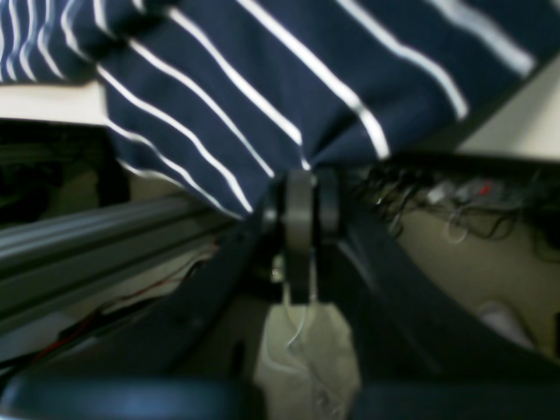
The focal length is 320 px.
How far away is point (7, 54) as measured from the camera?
0.887 feet

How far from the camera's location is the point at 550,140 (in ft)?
0.403

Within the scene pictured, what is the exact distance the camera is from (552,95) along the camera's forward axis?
0.118 m

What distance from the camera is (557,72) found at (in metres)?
0.115

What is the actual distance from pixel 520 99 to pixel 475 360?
0.124 meters

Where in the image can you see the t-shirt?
(283, 75)

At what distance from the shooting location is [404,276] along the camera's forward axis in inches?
2.62

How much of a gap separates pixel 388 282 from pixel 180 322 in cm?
4.1

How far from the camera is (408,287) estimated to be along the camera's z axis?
63 millimetres

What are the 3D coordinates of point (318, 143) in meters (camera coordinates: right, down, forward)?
(0.014, -0.025, 0.118)

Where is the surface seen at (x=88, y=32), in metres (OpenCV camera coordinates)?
(-0.108, -0.101, 0.190)

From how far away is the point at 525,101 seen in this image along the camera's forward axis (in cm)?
12.3

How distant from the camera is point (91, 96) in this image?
9.52 inches

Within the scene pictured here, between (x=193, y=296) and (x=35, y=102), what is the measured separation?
0.974 ft
